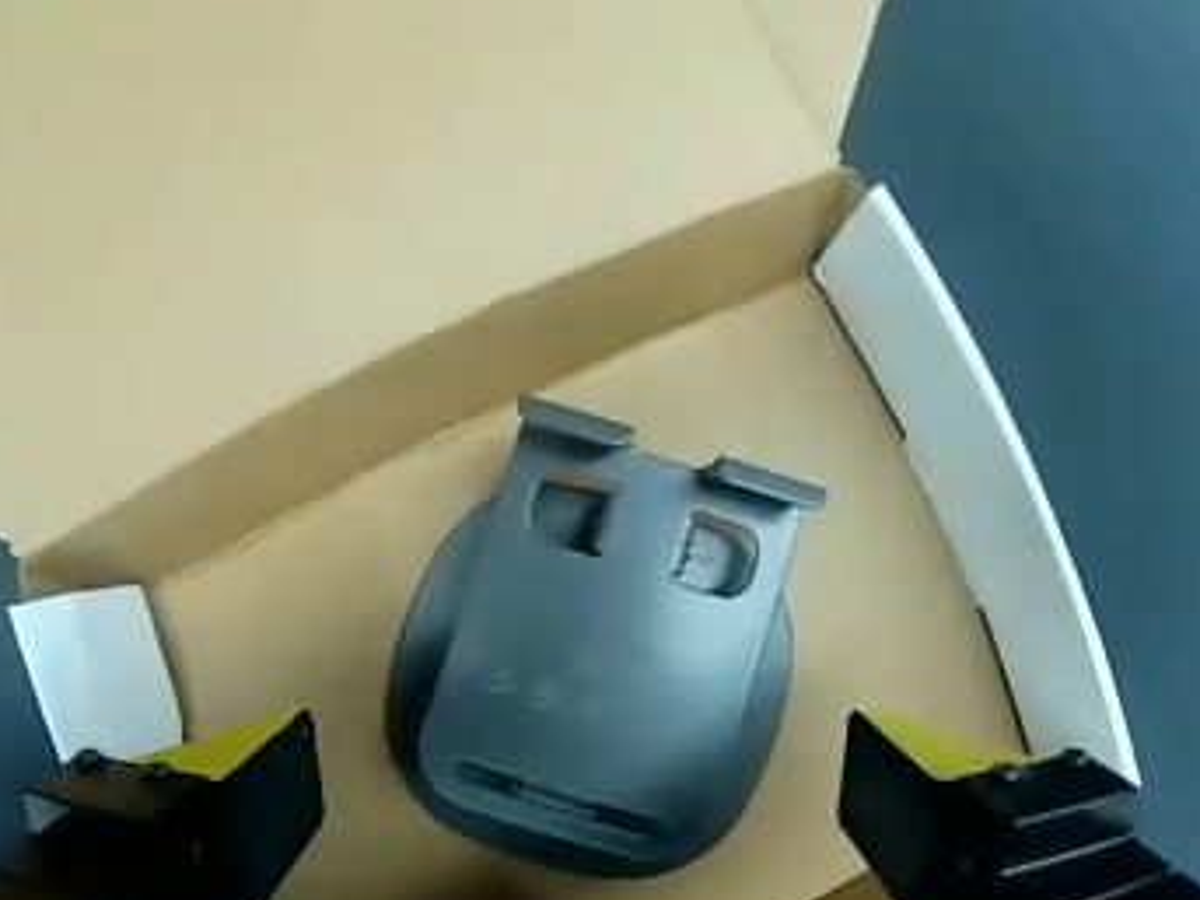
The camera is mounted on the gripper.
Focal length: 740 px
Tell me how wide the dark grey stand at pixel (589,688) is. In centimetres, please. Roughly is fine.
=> Approximately 8 cm.
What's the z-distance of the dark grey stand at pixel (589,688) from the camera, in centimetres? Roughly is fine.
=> Approximately 13 cm.
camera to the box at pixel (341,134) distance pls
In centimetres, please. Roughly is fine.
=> Approximately 13 cm.
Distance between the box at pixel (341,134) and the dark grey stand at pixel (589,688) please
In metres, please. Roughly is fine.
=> Approximately 0.12 m.
